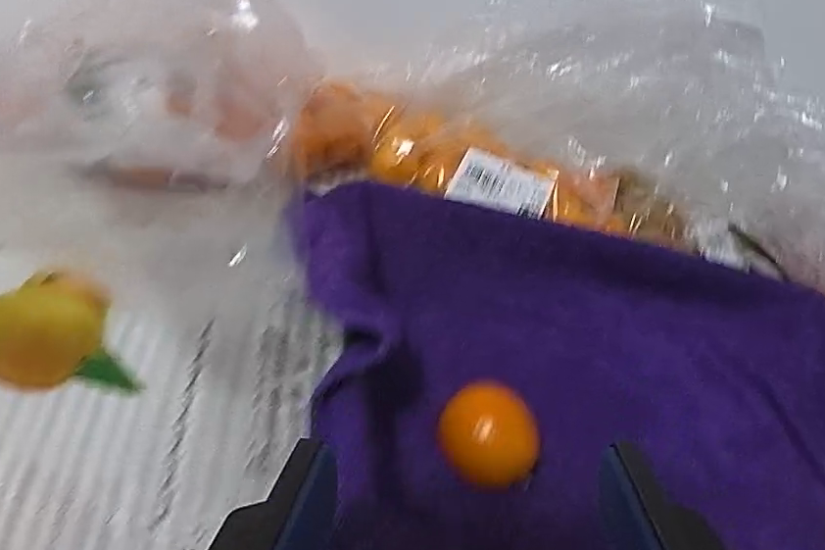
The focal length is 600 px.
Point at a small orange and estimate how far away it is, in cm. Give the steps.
Pixel: (488, 434)
Opposite edges: (452, 398), (529, 475)
Span in the image = √((529 − 452)² + (475 − 398)²) = 109 px
Real span ≈ 3.7 cm
Distance = focal length × real span ÷ span in the image = 600 × 3.7 ÷ 109 = 20.4 cm
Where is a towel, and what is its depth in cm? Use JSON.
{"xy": [576, 326], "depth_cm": 30.1}
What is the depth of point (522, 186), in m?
0.35
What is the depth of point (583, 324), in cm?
30.6
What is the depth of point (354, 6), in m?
0.37
